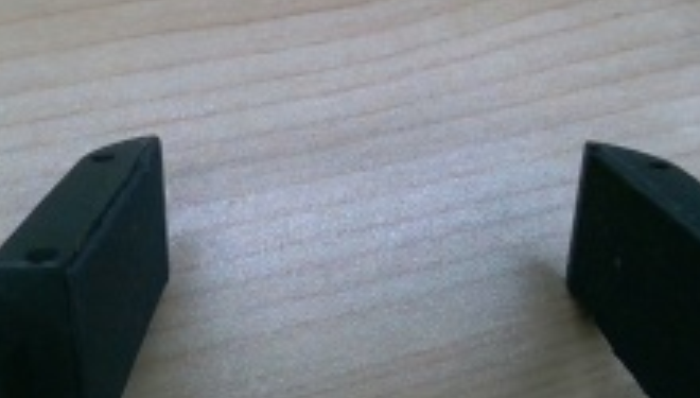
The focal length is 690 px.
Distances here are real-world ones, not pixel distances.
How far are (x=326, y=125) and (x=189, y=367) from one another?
0.047 meters

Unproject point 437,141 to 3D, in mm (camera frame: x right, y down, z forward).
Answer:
(15, -10, 122)

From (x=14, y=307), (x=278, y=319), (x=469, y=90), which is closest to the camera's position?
(x=14, y=307)

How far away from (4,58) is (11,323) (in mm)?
75

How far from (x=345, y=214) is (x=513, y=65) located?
0.148 feet

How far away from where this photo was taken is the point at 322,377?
0.103m

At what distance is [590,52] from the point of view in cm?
13.3

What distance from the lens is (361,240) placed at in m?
0.113

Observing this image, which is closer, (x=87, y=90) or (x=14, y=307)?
(x=14, y=307)

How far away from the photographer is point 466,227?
11.5cm

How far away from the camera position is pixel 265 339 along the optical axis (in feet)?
0.344

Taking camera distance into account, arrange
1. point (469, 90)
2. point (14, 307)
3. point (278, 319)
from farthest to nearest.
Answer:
point (469, 90)
point (278, 319)
point (14, 307)

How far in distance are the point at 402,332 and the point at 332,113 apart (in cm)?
4.0

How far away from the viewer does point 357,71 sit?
127 millimetres

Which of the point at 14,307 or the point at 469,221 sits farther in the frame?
the point at 469,221

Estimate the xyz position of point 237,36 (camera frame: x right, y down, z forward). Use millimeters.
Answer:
(-21, -31, 128)

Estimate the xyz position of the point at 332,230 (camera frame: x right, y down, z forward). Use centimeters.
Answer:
(-0.3, 0.5, 11.3)

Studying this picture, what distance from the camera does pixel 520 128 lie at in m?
0.125

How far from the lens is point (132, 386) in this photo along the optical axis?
0.100 meters

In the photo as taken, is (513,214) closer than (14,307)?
No

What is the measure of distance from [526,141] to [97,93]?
0.077m

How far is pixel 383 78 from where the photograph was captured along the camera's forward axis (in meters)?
0.127
